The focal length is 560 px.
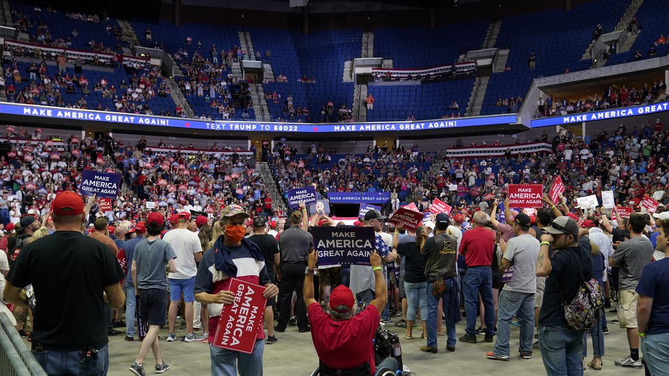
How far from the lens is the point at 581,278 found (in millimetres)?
4652

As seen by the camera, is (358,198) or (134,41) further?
(134,41)

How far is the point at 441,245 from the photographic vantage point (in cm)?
772

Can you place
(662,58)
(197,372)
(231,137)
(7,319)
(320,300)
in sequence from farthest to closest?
1. (231,137)
2. (662,58)
3. (320,300)
4. (197,372)
5. (7,319)

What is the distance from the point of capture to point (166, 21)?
130ft

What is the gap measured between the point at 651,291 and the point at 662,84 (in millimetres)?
27828

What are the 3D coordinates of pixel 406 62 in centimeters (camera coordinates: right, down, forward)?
(498, -867, 3900)

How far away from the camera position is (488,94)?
34688mm

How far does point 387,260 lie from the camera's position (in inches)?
231

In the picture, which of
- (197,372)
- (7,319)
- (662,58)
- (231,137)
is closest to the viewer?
(7,319)

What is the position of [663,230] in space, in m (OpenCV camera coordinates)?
(2.64, 0.34, 4.52)

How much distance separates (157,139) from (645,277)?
3288 cm

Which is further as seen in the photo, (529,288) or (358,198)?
(358,198)

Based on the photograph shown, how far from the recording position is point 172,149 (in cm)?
3312

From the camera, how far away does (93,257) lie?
354 cm

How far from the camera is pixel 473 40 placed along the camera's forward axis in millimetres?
38406

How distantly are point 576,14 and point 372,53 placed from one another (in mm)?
13404

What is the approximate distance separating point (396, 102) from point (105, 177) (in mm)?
28391

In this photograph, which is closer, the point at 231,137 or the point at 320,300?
the point at 320,300

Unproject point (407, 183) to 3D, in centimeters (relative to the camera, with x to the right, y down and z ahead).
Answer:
(391, -24, 2997)

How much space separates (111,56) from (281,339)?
2878 centimetres

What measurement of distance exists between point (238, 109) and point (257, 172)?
5308mm

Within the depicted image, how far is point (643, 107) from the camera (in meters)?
27.1
